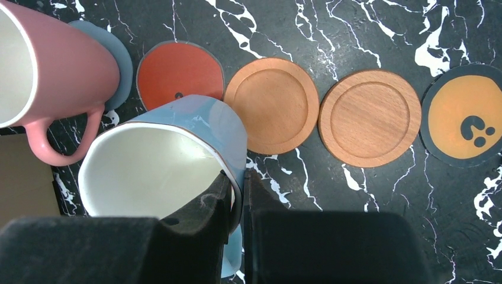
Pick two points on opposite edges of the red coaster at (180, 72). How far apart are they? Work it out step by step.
Actual size ≈ 8.6 cm
Edges: (136, 79), (220, 66)
Apparent size = √((220 − 136)² + (79 − 66)²) = 85 px
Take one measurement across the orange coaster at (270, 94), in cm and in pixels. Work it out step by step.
Actual size ≈ 8.8 cm
Edges: (253, 61), (296, 146)
Apparent size = √((296 − 253)² + (146 − 61)²) = 95 px
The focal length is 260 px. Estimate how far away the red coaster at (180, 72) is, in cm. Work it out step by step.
Depth = focal length × actual size / apparent size = 260 × 8.6 / 85 = 26.3 cm
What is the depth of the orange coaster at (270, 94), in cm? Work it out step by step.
Depth = focal length × actual size / apparent size = 260 × 8.8 / 95 = 24.1 cm
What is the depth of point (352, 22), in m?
0.22
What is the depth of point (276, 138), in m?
0.24
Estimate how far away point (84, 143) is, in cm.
21.2
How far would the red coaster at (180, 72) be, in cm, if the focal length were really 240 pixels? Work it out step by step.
Depth = focal length × actual size / apparent size = 240 × 8.6 / 85 = 24.3 cm
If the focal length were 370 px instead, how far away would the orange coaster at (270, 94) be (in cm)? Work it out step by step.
Depth = focal length × actual size / apparent size = 370 × 8.8 / 95 = 34.3 cm
